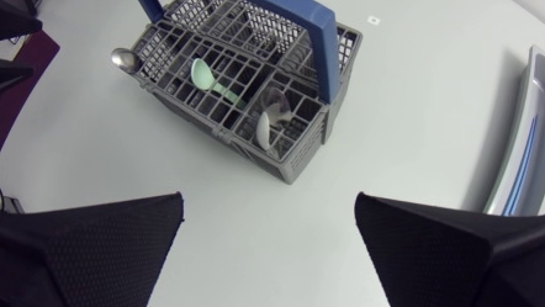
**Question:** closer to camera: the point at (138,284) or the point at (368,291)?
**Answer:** point at (138,284)

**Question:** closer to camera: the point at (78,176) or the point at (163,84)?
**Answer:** point at (163,84)

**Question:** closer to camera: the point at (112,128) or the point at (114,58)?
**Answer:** point at (114,58)

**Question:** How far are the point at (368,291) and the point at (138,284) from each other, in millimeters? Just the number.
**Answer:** 282

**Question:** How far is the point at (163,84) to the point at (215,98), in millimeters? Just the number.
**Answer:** 67

